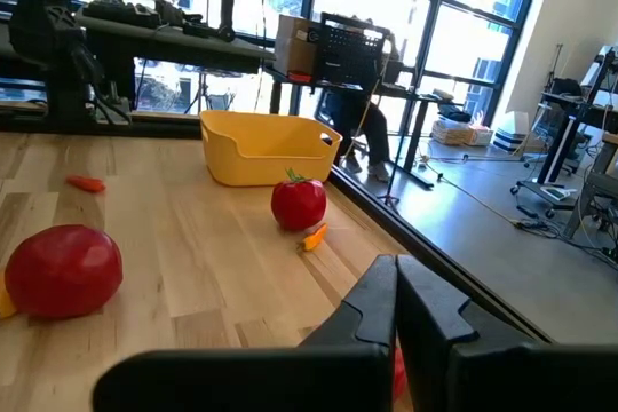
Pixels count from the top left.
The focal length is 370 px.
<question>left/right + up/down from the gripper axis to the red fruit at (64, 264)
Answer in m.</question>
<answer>Left: 0.216m and down: 0.069m.</answer>
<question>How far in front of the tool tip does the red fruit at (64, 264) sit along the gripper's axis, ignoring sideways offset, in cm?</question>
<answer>12.5cm.</answer>
